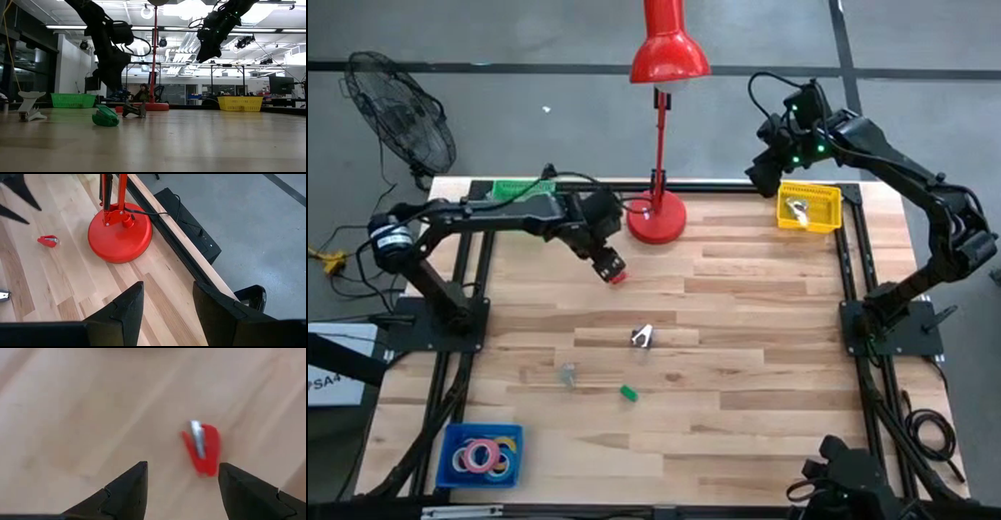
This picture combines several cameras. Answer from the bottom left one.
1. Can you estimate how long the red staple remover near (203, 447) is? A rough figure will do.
4 cm
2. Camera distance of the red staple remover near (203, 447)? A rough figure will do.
16 cm
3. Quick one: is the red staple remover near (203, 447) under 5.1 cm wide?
yes
